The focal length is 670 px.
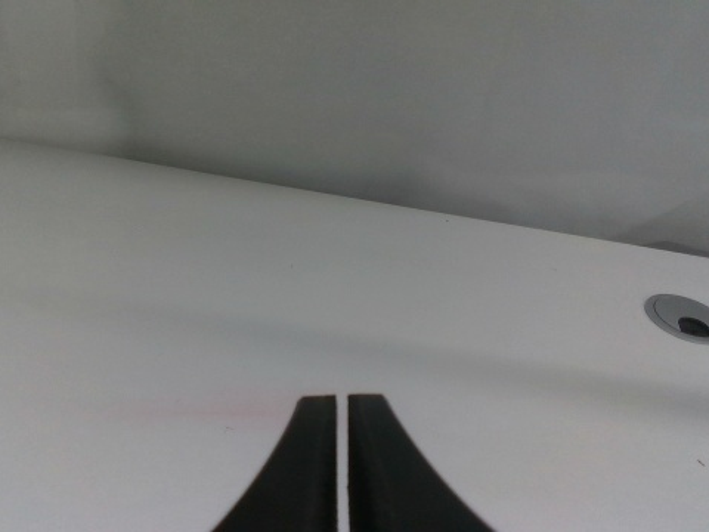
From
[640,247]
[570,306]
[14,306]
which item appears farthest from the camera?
[640,247]

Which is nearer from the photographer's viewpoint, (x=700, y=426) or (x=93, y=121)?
(x=700, y=426)

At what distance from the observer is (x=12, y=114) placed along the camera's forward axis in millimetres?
587

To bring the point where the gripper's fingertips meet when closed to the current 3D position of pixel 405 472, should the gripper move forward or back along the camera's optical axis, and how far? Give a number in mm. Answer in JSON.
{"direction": "back", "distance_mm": 30}

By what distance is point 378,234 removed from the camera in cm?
54.3

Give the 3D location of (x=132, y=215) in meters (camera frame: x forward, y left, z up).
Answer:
(0.508, 0.172, 0.040)

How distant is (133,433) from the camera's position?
0.33 meters

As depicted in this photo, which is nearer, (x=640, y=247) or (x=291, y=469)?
(x=291, y=469)

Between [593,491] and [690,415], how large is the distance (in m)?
0.10

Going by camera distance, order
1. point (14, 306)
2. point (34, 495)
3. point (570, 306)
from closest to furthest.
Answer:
point (34, 495), point (14, 306), point (570, 306)

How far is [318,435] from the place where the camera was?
0.323 feet

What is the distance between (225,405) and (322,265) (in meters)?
0.16

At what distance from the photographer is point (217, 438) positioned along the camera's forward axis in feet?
1.09

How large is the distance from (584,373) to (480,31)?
275 mm

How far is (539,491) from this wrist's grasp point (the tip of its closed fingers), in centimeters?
25.1

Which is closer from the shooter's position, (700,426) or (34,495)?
(34,495)

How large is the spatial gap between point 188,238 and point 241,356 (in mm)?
141

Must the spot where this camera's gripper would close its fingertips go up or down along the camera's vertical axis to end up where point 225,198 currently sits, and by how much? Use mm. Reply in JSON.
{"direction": "up", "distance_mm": 90}

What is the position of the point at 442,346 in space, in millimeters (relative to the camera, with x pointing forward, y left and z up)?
(424, -55, -51)

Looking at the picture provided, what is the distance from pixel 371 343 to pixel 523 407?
96mm

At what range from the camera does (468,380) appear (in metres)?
0.40

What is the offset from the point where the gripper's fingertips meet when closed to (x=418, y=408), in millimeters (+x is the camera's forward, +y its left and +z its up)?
(255, -36, -46)

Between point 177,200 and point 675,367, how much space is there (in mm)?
383

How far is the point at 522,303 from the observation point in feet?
1.58

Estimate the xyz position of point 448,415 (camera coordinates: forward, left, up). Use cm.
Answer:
(37.3, -5.2, -8.3)

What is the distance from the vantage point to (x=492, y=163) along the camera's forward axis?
59.1 centimetres

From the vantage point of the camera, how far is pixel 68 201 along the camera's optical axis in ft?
1.68
